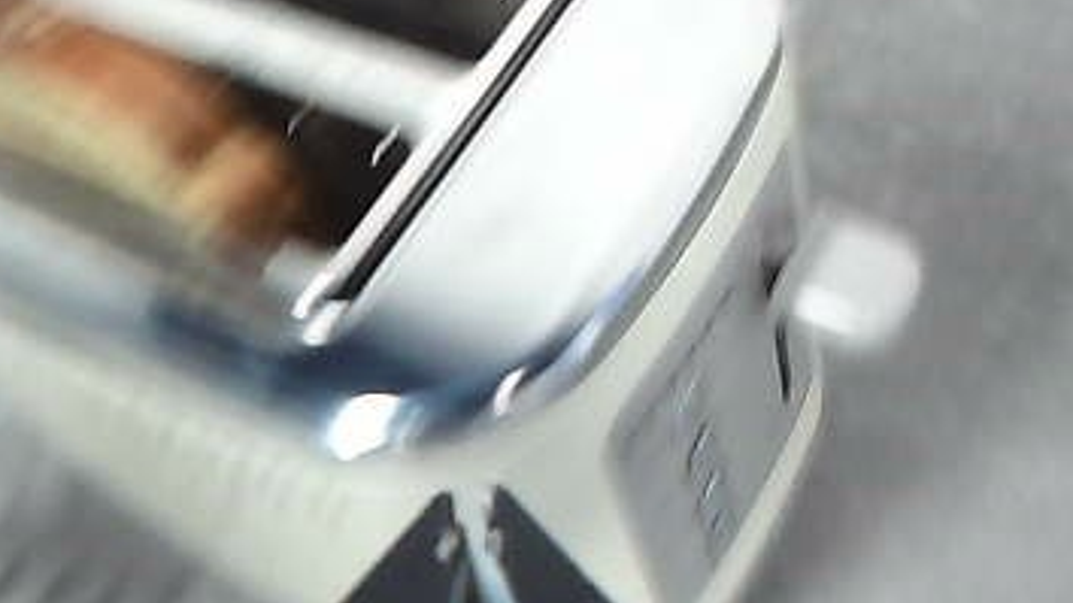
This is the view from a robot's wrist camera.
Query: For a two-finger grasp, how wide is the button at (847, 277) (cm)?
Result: Approx. 2.5 cm
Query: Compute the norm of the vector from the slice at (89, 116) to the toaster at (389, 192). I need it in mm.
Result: Approx. 61 mm
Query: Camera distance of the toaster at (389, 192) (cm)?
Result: Approx. 26.9 cm
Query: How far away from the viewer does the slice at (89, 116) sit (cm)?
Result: Approx. 26.9 cm
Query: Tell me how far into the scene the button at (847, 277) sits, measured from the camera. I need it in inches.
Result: Approx. 11.4 in
